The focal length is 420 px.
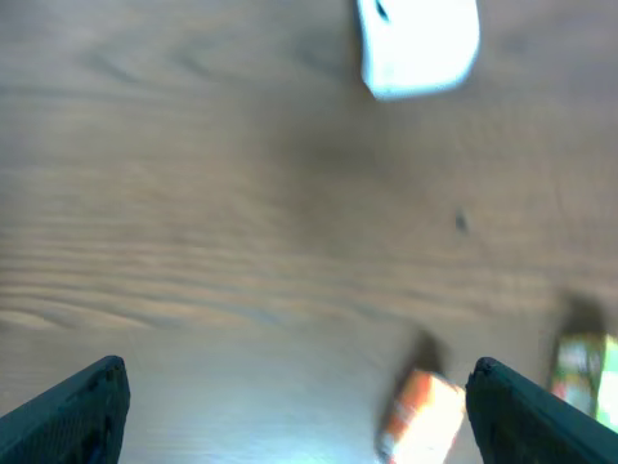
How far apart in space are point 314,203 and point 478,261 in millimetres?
142

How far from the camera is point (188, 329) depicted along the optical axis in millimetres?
333

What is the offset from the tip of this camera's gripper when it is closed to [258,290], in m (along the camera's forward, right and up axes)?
(0.245, -0.037, -0.014)

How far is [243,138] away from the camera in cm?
37.0

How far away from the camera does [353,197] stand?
358 millimetres

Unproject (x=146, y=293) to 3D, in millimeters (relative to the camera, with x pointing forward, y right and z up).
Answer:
(340, -134, -50)

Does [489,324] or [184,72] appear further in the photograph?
[184,72]

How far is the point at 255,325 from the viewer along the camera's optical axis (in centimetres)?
33.4

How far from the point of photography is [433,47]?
1.062 feet

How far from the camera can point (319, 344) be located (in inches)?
13.04

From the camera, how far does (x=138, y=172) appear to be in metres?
0.363

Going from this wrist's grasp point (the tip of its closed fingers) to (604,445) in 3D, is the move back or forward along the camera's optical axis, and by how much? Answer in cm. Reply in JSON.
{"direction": "back", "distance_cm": 3.6}

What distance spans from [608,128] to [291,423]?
36.7 cm

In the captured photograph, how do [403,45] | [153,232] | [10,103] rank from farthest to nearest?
[10,103], [153,232], [403,45]

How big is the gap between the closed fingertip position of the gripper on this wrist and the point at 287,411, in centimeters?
24.8

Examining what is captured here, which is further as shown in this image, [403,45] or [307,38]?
[307,38]

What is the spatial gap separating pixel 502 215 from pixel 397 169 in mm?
96

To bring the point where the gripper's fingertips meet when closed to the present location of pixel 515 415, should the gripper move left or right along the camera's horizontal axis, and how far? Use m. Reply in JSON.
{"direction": "right", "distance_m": 0.042}

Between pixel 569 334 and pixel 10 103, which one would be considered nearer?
pixel 569 334

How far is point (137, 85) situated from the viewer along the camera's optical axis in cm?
38.1

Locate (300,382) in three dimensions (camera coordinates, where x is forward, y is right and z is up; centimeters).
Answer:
(32.5, -0.7, -11.7)

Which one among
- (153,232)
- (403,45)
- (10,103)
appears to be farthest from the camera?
(10,103)

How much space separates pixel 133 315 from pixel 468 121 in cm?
33.1

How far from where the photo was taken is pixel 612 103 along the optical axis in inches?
14.86

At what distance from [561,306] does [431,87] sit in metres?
0.211

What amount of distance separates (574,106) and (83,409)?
43.4 centimetres

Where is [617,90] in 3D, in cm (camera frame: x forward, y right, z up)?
(38.0, 27.6, 12.6)
